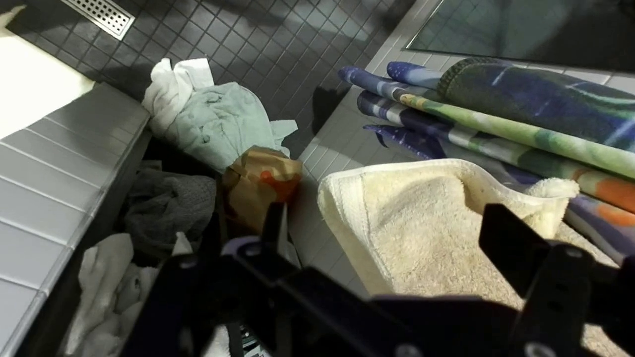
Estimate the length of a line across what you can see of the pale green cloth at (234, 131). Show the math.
True size ≈ 24.4 cm
Opposite edges: (211, 166), (257, 98)
Apparent size = √((257 − 211)² + (166 − 98)²) = 82 px
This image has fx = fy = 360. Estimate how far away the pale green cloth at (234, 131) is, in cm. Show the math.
Distance from the camera = focal length × true size ÷ apparent size = 360 × 24.4 ÷ 82 = 107.1 cm
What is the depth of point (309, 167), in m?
1.112
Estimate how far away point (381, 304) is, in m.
0.093
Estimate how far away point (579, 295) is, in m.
0.089
